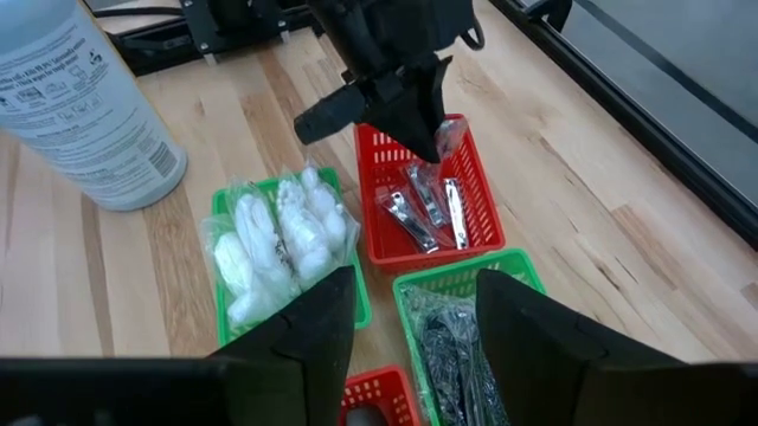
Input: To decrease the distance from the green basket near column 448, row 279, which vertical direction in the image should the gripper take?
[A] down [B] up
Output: [A] down
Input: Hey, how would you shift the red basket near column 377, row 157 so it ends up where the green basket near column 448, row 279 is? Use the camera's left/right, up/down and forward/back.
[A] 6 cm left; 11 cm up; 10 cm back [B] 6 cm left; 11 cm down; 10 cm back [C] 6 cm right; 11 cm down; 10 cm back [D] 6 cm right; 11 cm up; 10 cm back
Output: [C] 6 cm right; 11 cm down; 10 cm back
